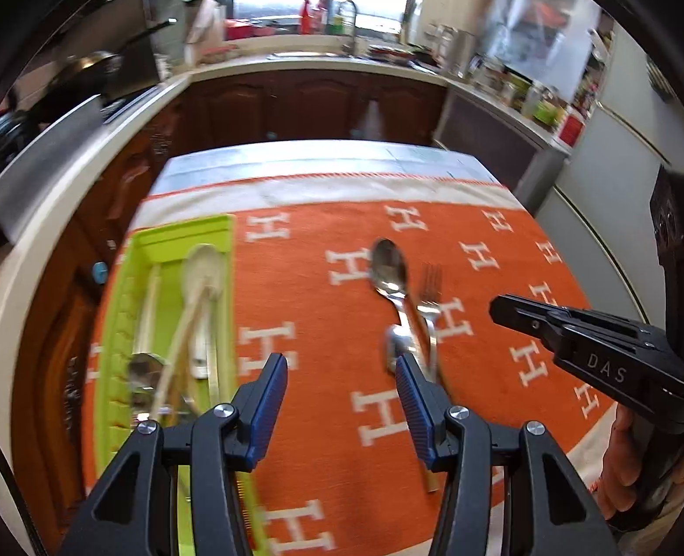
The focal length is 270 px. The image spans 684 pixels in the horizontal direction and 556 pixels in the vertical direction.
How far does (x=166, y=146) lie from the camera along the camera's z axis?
59.5cm

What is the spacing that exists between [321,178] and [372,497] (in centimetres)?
38.7

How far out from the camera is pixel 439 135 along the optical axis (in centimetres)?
108.9

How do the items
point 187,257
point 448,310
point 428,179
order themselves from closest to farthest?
1. point 187,257
2. point 448,310
3. point 428,179

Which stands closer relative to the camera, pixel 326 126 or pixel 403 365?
pixel 403 365

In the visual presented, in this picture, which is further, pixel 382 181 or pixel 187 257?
pixel 382 181

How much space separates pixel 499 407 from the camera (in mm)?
198

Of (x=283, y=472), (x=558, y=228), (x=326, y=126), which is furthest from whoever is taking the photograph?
(x=326, y=126)

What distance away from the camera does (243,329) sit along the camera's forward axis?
0.222 meters

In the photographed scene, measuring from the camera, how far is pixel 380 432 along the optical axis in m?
0.182

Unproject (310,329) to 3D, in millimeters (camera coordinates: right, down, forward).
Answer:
(-27, 44, 231)

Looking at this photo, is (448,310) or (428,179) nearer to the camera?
(448,310)

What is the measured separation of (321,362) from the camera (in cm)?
21.3

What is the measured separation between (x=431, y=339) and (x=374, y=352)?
5.5 centimetres

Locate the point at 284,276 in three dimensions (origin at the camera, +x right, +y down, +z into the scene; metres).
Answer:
(-0.057, -0.002, 0.263)

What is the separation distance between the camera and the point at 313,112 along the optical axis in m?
0.967

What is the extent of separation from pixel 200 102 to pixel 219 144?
219 millimetres

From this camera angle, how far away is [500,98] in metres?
0.823

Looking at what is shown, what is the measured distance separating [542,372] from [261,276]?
321 millimetres

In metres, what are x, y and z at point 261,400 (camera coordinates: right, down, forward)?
(-0.027, 0.042, 0.082)

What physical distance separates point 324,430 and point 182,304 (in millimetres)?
175

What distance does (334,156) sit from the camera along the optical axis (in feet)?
1.436

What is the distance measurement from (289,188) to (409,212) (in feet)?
0.550
